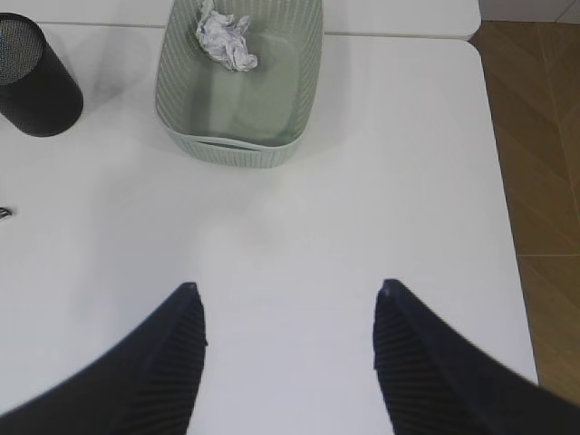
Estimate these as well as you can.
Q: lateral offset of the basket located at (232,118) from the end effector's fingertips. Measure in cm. About 5.7 cm left, I think.
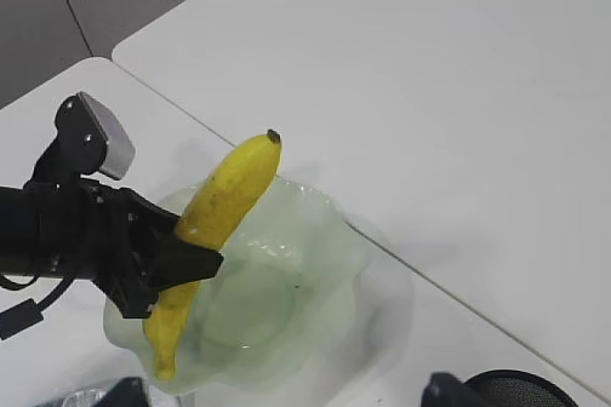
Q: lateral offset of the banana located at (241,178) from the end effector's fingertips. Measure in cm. About 1.9 cm left, I think.
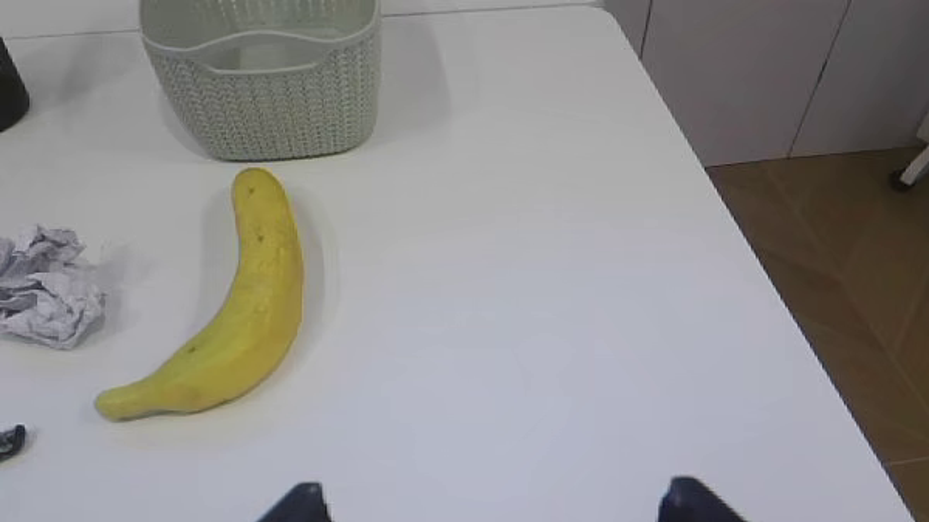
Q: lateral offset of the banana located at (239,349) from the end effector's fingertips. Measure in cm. About 12.3 cm left, I think.
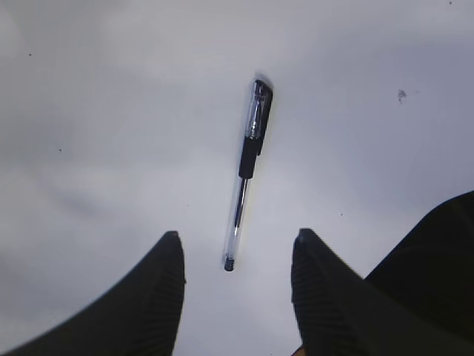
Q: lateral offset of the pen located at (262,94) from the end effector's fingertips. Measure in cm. About 2.0 cm right, I think.
